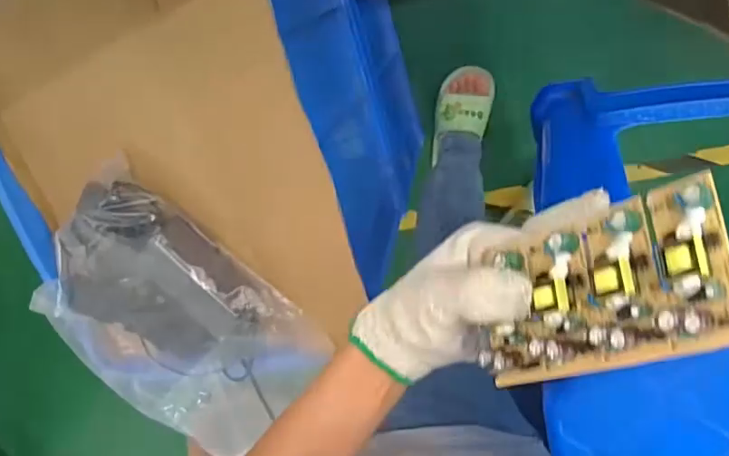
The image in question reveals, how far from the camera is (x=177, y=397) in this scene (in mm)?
626

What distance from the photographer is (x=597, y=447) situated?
0.248 meters

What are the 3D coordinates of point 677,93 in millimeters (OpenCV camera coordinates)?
(277, -128, 441)

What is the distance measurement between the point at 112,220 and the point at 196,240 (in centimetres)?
9.5

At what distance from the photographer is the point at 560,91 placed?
594mm

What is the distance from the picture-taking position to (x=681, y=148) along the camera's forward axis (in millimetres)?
931

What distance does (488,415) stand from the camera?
474 mm

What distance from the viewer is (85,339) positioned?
0.598m

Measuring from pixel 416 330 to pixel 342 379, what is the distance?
2.61 inches

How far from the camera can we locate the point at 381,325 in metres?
0.314

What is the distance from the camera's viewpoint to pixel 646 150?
952 millimetres

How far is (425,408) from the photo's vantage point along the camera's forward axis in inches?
18.96

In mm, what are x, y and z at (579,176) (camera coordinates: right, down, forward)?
(166, -42, 412)

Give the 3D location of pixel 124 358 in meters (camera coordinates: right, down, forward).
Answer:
(-0.292, 0.146, 0.613)

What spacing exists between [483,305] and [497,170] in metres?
0.729
